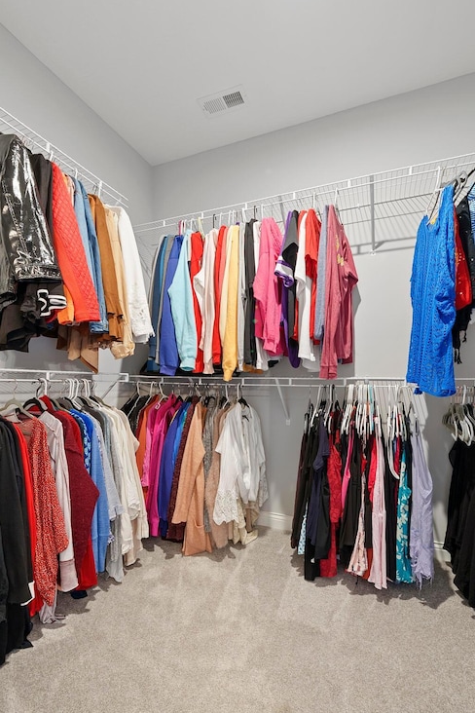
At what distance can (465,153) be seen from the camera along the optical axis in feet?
7.66

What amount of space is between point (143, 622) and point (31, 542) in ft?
2.15

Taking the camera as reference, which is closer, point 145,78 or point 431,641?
point 431,641

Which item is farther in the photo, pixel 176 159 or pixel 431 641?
pixel 176 159

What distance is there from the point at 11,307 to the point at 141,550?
1696mm

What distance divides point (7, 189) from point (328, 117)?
2217 millimetres

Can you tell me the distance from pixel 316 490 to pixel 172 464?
3.14ft

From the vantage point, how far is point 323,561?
201cm

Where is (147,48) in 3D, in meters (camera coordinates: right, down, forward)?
(-0.51, -1.74, 2.29)

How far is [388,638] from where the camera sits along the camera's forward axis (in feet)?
5.07

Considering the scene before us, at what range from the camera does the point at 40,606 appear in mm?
1616

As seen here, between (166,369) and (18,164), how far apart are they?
1269 millimetres

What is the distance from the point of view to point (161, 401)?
8.67ft

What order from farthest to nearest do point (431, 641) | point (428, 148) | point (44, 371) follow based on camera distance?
point (428, 148), point (44, 371), point (431, 641)

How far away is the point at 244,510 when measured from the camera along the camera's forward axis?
8.18 feet

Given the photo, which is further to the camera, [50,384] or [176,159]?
[176,159]

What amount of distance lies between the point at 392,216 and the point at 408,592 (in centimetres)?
231

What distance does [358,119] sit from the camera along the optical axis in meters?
2.65

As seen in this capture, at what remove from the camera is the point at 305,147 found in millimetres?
2797

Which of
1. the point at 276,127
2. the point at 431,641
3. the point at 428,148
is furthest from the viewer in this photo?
the point at 276,127

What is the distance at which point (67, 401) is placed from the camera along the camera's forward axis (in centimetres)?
207

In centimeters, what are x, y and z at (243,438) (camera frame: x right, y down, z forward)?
(5, 56, 240)

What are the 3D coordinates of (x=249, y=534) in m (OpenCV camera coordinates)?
(0.09, 1.29, 2.54)
